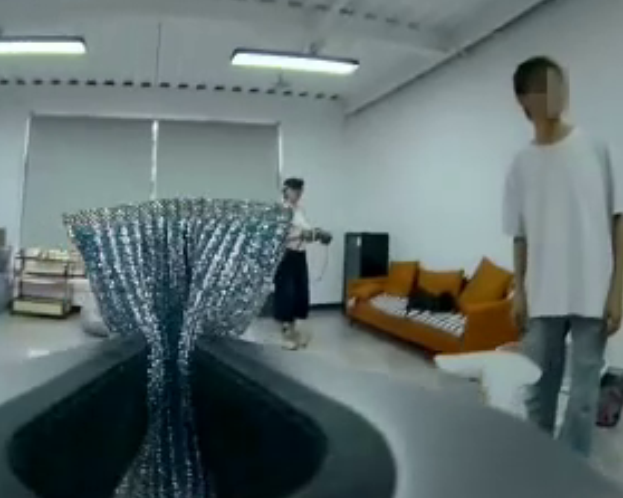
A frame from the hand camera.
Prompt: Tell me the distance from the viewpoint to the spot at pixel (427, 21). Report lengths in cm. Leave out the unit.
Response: 275

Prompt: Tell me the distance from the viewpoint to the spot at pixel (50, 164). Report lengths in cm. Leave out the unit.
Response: 317

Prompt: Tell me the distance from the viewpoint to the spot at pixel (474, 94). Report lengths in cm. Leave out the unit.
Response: 305

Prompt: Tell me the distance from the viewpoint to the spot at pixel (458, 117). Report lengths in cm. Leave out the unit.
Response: 325

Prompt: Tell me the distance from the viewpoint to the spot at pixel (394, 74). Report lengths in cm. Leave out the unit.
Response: 372

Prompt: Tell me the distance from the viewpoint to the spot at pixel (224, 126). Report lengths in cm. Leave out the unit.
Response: 416

